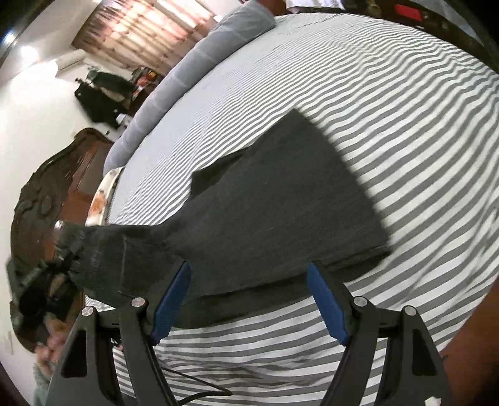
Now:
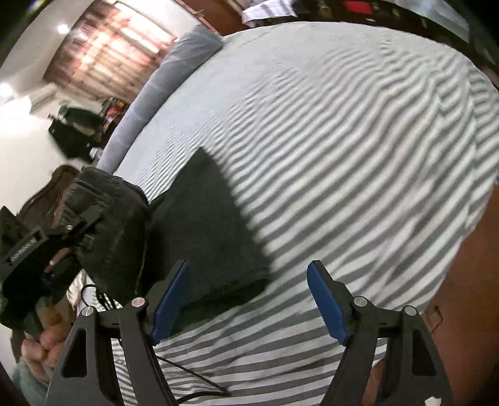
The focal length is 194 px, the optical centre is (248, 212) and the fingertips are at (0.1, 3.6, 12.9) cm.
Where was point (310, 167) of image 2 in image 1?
[419, 150]
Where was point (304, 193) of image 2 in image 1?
[417, 174]
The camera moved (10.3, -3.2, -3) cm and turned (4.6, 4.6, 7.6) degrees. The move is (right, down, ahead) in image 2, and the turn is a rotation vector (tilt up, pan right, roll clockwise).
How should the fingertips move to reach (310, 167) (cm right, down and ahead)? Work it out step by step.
In image 1: (419, 150)
Lens distortion: too large to triangulate
Depth by eye ≈ 19.1 cm
Right of the camera ≈ 6.5 cm
Down from the camera ≈ -4.7 cm
From the fingertips = (right, down, depth) - fingertips = (6.5, -4.7, 19.1) - (0.1, 3.6, 12.9) = (6.4, -8.3, 6.2) cm
Would the fingertips close on that exact spot? no
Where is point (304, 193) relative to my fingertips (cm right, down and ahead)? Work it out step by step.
In image 1: (417, 174)
Lens distortion: too large to triangulate
Depth by eye ≈ 18.5 cm
Right of the camera ≈ 5.6 cm
Down from the camera ≈ -1.8 cm
From the fingertips = (right, down, depth) - fingertips = (5.6, -1.8, 18.5) - (0.1, 3.6, 12.9) = (5.5, -5.4, 5.6) cm
Would the fingertips close on that exact spot? no
